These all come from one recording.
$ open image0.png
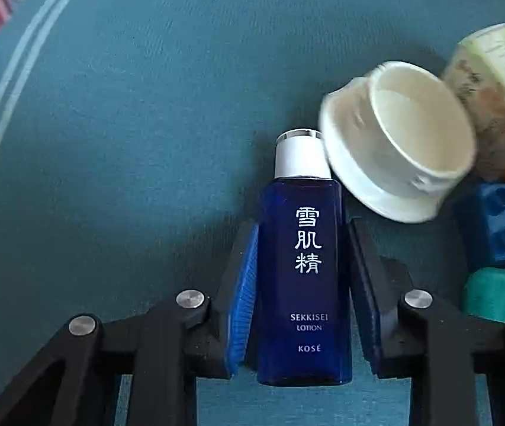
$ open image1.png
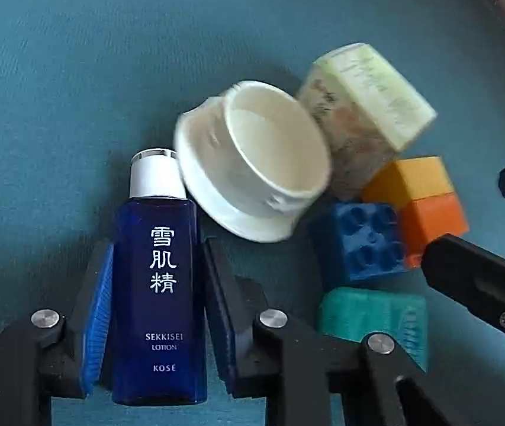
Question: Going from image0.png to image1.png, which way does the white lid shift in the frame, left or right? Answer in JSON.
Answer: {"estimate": "left"}

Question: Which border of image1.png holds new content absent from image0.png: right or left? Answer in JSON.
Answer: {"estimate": "right"}

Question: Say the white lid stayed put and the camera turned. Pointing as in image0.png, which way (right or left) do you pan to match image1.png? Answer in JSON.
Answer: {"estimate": "right"}

